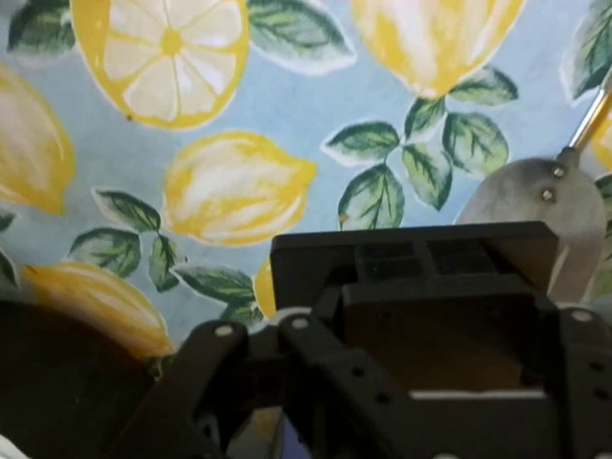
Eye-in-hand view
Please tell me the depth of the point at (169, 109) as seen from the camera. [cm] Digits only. 22.2
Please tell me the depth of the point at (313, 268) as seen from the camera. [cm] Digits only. 16.3
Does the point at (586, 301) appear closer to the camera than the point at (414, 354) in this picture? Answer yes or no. No.
